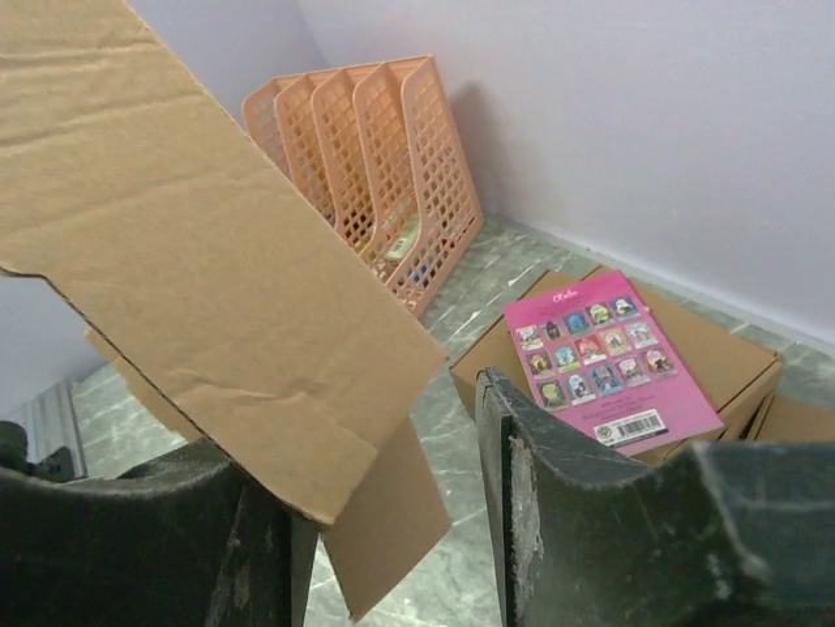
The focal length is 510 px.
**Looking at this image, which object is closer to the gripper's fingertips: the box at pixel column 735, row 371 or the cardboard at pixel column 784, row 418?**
The box

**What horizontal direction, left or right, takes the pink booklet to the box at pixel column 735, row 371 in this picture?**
Right

